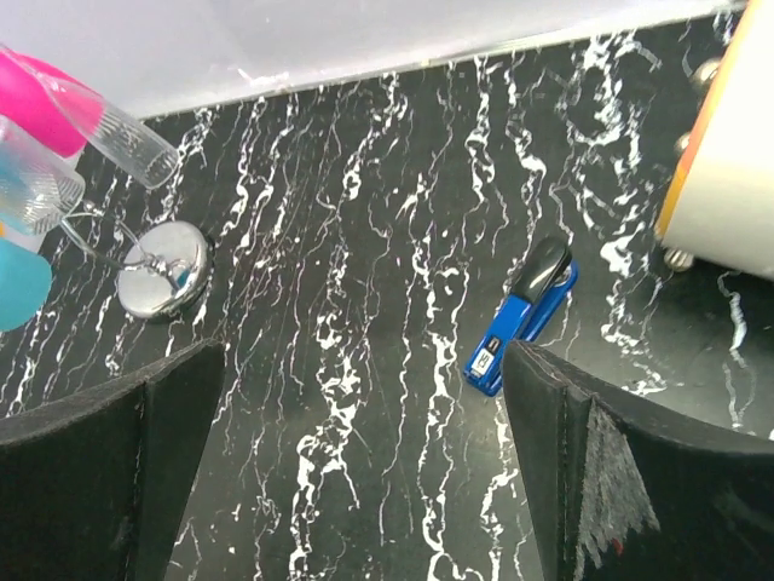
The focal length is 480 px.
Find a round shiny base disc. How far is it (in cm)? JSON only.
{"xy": [149, 295], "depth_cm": 61.3}
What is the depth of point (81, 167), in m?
0.830
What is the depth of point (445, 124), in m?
0.582
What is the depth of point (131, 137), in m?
0.510
